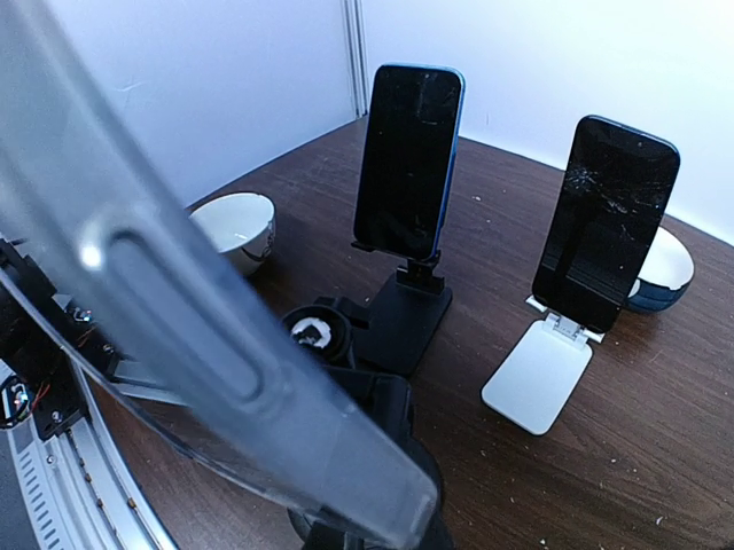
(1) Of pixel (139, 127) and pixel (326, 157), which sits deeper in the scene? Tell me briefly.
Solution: Probably pixel (326, 157).
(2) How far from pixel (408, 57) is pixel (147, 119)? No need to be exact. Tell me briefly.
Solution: Just about 50 centimeters.
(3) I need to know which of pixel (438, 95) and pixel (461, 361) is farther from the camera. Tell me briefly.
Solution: Probably pixel (461, 361).
